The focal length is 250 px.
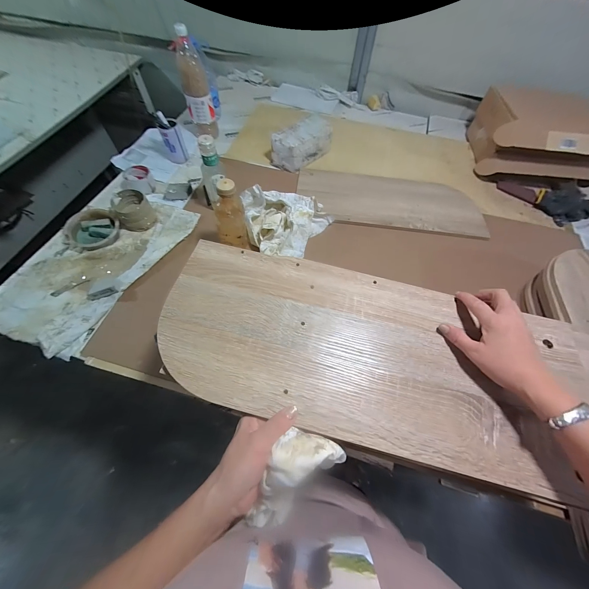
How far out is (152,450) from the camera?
1.32 m

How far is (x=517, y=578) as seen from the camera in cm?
100.0

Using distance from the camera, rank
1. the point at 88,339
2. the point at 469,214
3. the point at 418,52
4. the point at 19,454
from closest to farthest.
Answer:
the point at 88,339
the point at 469,214
the point at 418,52
the point at 19,454

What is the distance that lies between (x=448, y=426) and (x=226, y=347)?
0.972 ft

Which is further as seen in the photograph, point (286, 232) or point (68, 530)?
point (68, 530)

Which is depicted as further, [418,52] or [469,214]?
[418,52]

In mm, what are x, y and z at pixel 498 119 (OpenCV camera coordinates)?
(690, -591, 849)

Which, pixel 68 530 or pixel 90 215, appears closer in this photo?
pixel 90 215

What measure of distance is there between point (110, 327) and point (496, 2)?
153.8cm

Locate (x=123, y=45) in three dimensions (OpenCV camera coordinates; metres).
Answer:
(-0.803, -1.171, 1.182)

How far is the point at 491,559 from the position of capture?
1065mm

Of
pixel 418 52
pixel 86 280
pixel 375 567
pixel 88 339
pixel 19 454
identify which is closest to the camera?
pixel 375 567

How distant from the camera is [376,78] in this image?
109.4 cm

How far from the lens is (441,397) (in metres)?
0.32

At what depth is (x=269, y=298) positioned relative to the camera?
37.8 cm

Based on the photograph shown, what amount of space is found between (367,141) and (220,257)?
958 millimetres

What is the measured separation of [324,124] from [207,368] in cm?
90.3

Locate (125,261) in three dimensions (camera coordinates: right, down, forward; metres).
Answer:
(-0.465, -0.091, 0.694)

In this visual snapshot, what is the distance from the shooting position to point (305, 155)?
85.4 cm

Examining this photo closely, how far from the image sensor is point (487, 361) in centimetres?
31.3

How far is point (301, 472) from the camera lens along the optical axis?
0.26 metres

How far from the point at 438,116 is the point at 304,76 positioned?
63.4cm

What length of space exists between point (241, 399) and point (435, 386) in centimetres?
25.1
